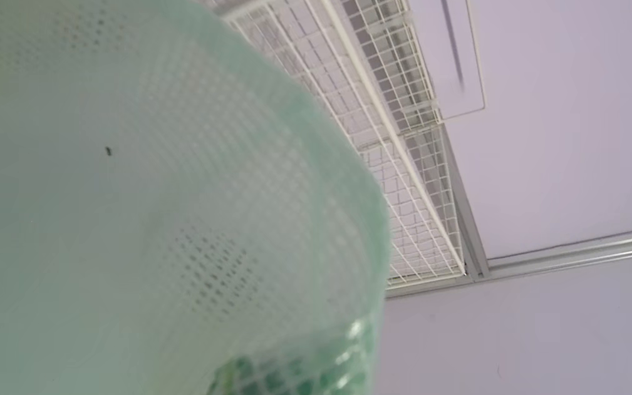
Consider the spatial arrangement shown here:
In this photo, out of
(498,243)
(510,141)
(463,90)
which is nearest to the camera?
(463,90)

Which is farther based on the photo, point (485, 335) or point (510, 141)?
point (485, 335)

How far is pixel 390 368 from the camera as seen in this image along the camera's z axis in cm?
77.9

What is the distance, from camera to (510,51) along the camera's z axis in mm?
397

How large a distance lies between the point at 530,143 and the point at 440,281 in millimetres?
364

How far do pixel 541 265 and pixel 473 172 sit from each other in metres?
0.290

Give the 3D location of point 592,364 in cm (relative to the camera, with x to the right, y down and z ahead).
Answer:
(43.7, 24.7, 63.1)

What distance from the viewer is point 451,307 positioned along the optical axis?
77.7 cm

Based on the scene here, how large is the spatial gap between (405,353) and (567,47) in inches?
22.24

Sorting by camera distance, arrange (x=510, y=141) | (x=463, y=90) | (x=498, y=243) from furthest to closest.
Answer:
(x=498, y=243) → (x=510, y=141) → (x=463, y=90)

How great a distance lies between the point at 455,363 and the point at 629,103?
18.77 inches

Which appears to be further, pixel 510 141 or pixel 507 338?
pixel 507 338

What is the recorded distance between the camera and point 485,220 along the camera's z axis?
637 mm

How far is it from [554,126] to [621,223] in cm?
29.4

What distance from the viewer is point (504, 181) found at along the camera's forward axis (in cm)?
56.0

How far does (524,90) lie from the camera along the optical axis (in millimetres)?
433

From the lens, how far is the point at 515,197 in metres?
0.587

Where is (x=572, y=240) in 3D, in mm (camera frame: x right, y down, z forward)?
(434, 70, 689)

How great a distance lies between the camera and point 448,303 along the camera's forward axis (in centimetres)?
78.0

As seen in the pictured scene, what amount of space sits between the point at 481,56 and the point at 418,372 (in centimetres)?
55.3

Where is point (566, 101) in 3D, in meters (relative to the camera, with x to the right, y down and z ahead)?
(0.268, -0.095, 0.444)

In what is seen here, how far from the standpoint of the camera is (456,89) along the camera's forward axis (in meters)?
0.436

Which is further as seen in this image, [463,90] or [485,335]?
[485,335]
